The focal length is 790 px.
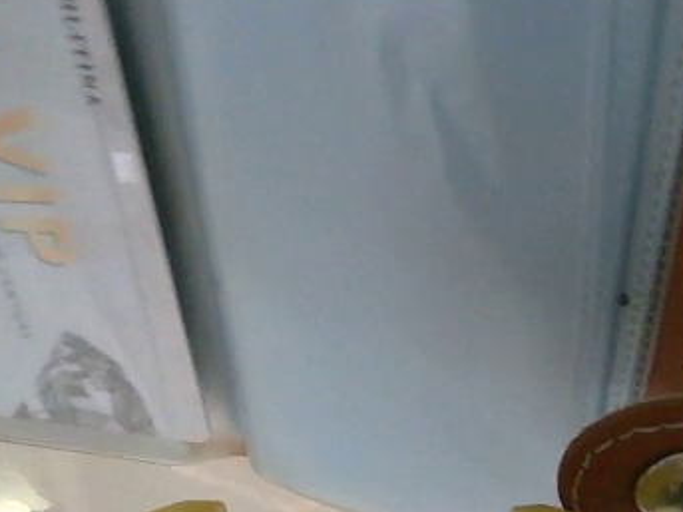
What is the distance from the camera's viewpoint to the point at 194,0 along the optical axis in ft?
0.32

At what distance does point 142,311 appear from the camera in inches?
5.12

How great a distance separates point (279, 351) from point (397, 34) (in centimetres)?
5.7

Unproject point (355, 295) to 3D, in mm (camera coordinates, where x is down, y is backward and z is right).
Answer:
(6, -113, 2)

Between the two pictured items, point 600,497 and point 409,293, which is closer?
point 600,497

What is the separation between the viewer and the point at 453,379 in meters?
0.12

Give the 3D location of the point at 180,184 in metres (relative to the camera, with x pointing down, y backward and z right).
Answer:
(-0.011, -0.116, -0.024)

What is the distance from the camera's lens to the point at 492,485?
0.409ft

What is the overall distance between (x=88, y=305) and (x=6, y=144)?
30 mm

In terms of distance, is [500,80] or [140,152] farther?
[140,152]

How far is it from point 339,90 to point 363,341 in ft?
0.13

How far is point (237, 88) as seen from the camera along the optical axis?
10.2 centimetres

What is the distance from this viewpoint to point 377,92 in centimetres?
9.5

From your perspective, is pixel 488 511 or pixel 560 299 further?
pixel 488 511

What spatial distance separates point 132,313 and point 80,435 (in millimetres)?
38

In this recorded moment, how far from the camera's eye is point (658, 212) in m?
0.09

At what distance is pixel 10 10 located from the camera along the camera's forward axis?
108 mm

